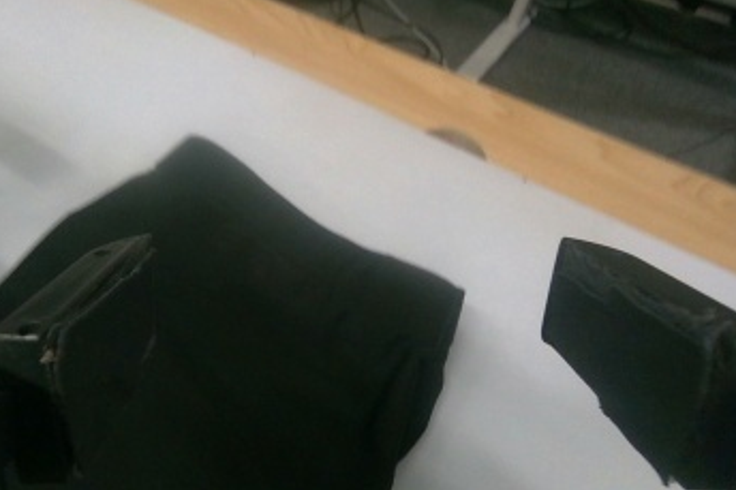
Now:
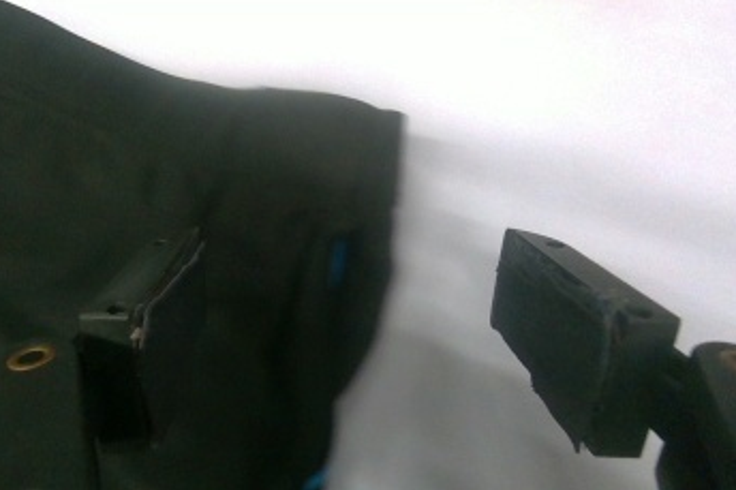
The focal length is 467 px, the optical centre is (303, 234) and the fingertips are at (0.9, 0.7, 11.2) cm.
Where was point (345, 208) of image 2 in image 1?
[429, 340]
